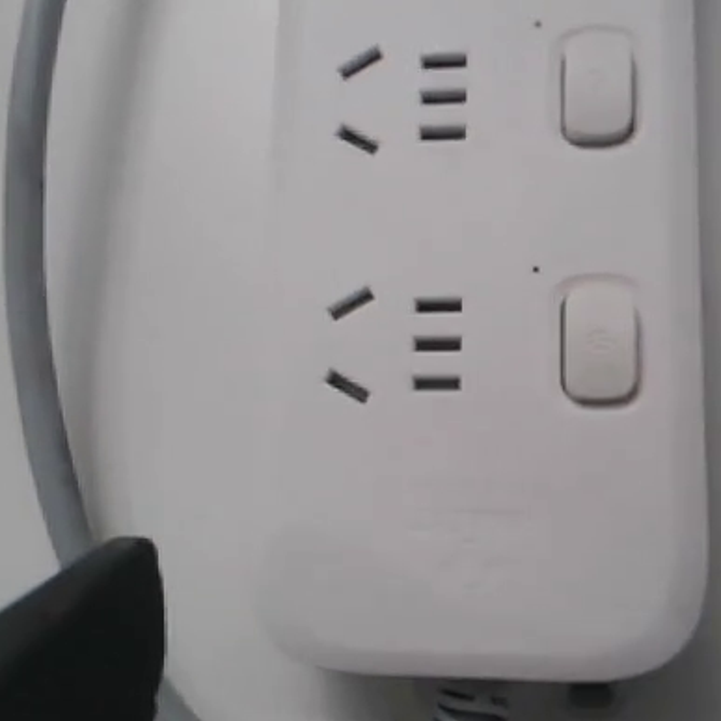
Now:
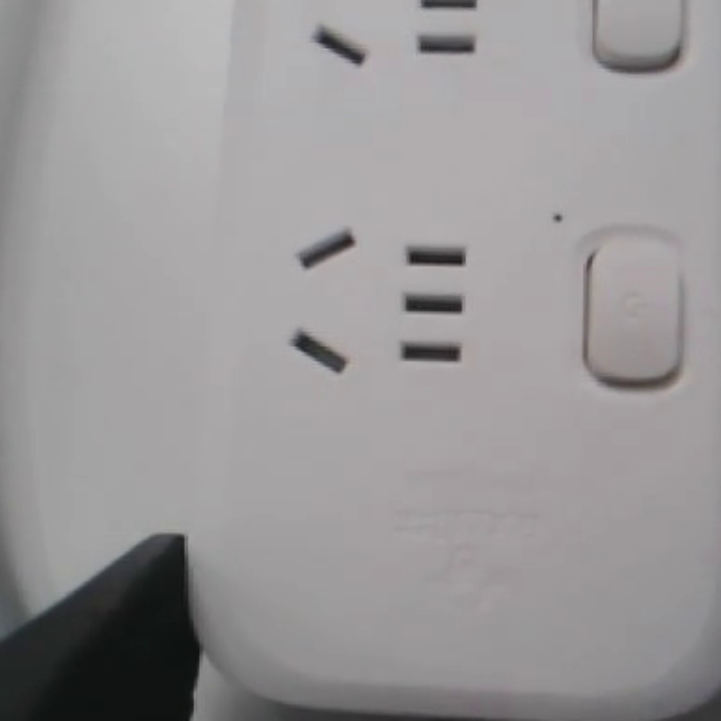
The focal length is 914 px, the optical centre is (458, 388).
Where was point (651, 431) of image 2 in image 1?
[615, 441]
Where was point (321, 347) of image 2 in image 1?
[349, 383]
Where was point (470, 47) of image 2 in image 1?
[462, 134]
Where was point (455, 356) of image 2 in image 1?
[457, 386]
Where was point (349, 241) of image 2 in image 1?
[369, 296]
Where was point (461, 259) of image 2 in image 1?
[458, 307]
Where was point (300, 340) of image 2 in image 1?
[332, 377]
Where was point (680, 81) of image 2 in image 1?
[633, 152]
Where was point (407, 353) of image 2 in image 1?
[417, 384]
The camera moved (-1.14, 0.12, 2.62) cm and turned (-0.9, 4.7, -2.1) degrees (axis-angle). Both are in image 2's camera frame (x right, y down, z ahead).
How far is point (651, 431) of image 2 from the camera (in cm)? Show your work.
Match in image 1: (615, 441)
Lens distortion: small
With the camera's turn undone = (615, 441) rotated by (0.9, -4.7, 2.1) degrees = (537, 430)
Disparity in x = 537 - 651 = -114 px
Pixels from centre = 537 - 458 = 79 px
Depth = (focal length * move right - pixels from centre * move ahead) / disparity = (914 * (-1.14) - 79 * 2.62) / (-114) = (-1041.96 - 206.98) / (-114) = -1248.94 / (-114) = 11.0 cm
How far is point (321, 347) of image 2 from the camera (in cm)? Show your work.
Match in image 1: (349, 383)
Lens distortion: small
With the camera's turn undone = (349, 383) rotated by (0.9, -4.7, 2.1) degrees = (273, 363)
Disparity in x = 273 - 321 = -48 px
Pixels from centre = 273 - 458 = -185 px
Depth = (focal length * move right - pixels from centre * move ahead) / disparity = (914 * (-1.14) - (-185) * 2.62) / (-48) = (-1041.96 - (-484.7)) / (-48) = -557.26 / (-48) = 11.6 cm
